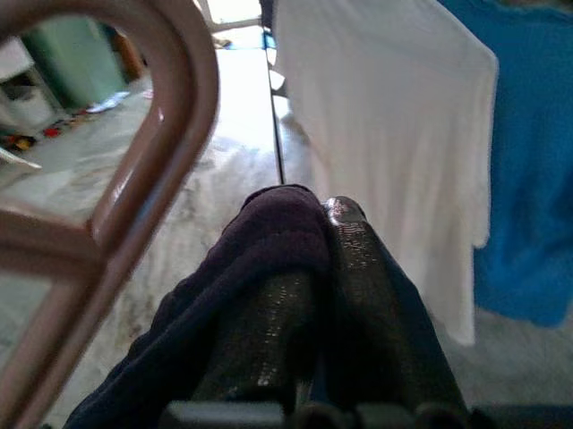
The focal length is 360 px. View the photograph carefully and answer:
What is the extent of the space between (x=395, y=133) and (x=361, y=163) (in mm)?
116

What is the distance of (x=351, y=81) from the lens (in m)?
0.625

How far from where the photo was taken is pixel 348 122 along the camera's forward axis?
0.678 meters

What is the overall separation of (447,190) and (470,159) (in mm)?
67

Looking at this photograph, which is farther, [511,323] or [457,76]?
[511,323]

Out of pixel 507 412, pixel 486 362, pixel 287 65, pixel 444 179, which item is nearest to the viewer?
pixel 507 412

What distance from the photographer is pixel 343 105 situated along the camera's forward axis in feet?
2.174

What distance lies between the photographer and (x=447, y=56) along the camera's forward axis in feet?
1.585

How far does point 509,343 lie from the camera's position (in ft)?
2.913

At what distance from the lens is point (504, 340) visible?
0.892 metres

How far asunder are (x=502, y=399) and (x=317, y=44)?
2.810 ft

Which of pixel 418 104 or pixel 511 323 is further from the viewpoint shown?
pixel 511 323

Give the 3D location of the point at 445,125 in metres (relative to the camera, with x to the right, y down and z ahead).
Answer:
(0.232, -0.125, 0.525)

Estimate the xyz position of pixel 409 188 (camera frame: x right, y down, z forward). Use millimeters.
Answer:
(217, -41, 636)

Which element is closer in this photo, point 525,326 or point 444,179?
point 444,179

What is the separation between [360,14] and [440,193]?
30.9cm

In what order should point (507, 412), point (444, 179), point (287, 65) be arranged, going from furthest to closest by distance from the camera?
point (287, 65)
point (444, 179)
point (507, 412)

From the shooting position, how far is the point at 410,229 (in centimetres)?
67.9

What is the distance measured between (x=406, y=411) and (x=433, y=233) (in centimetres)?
61.9

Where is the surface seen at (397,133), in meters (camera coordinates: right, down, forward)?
(0.186, -0.130, 0.601)

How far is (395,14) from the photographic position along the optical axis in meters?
0.513

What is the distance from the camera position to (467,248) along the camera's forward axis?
1.984ft

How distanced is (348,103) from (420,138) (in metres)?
0.152
